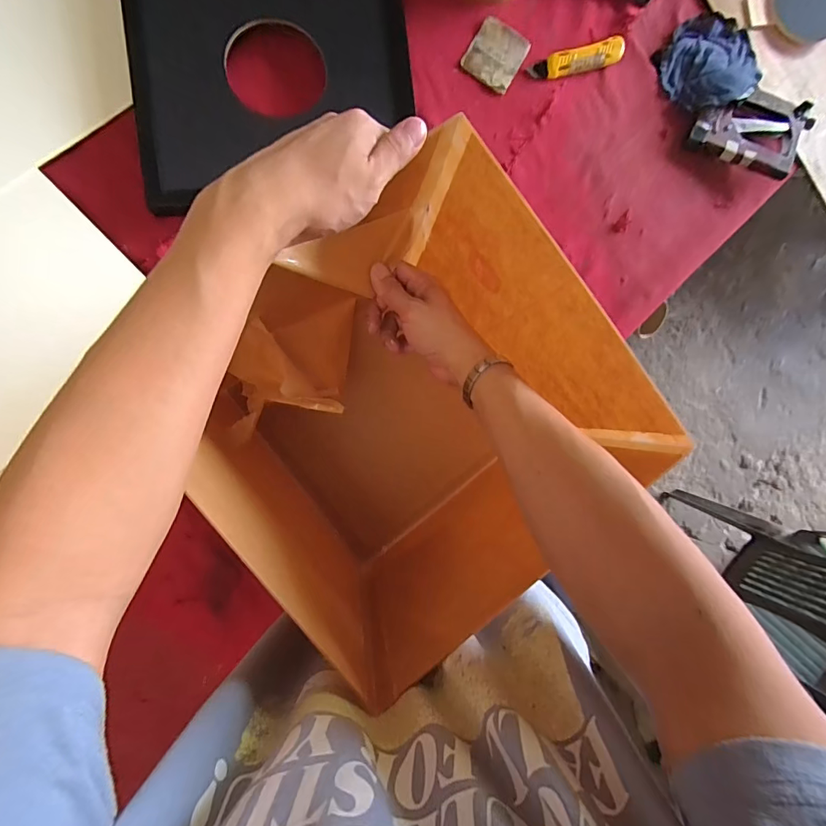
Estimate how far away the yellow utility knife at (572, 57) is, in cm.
63.9
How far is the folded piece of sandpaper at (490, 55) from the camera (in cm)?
62.5
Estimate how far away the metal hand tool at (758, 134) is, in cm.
67.9
